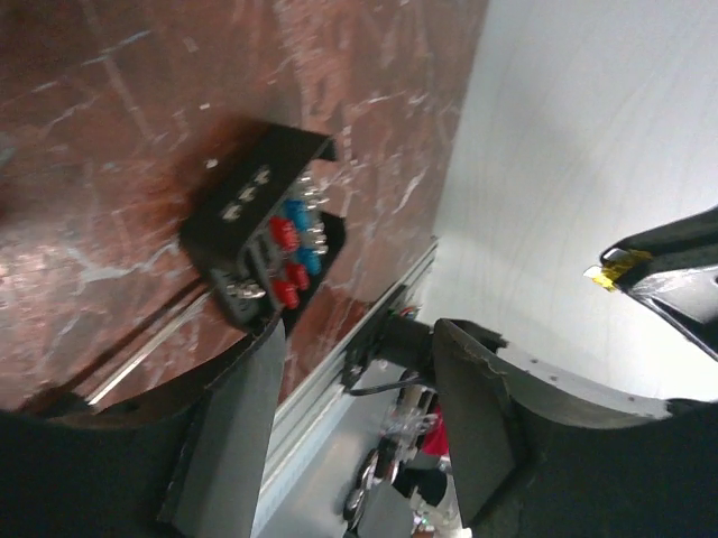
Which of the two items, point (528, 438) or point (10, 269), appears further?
point (10, 269)

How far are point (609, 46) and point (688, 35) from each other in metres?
0.091

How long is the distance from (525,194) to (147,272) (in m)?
0.671

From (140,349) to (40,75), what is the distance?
111 mm

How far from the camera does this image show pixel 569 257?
745mm

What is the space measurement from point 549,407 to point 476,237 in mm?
742

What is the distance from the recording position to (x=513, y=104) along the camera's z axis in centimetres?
68.2

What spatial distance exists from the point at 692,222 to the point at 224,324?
8.56 inches

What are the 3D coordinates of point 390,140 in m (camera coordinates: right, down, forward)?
(0.028, -0.119, 0.403)

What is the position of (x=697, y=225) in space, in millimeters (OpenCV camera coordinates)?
(118, -16, 152)

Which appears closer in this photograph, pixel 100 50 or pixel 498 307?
pixel 100 50

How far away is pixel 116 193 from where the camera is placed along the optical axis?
0.152m

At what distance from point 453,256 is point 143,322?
0.687 meters

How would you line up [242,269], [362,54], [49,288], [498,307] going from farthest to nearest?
1. [498,307]
2. [362,54]
3. [242,269]
4. [49,288]

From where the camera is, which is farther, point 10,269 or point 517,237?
point 517,237

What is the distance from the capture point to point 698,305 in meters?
0.171

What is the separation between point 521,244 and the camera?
0.766 metres

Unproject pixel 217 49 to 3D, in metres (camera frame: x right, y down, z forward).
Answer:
(-0.058, -0.089, 0.175)

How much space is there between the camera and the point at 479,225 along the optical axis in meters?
0.776

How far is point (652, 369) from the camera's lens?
2.517ft

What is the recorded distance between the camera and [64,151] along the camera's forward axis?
131 mm

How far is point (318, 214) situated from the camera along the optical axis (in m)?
0.250

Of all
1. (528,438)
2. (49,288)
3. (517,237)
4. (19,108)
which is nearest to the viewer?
(528,438)
